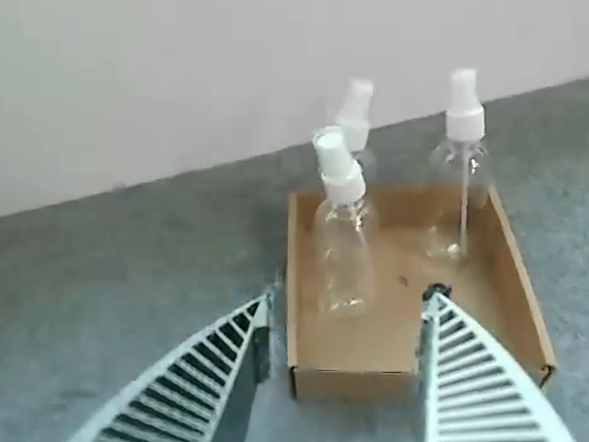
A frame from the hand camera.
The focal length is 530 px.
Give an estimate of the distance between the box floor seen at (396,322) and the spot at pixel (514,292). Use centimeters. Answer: ~7.9 centimeters.
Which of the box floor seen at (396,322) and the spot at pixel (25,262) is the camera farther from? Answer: The spot at pixel (25,262).
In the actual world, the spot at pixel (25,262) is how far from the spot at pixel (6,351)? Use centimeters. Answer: ~8.3 centimeters.
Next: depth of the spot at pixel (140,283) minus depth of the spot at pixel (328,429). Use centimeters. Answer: ~8.8 centimeters.
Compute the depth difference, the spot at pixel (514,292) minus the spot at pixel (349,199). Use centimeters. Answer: ~4.6 centimeters.
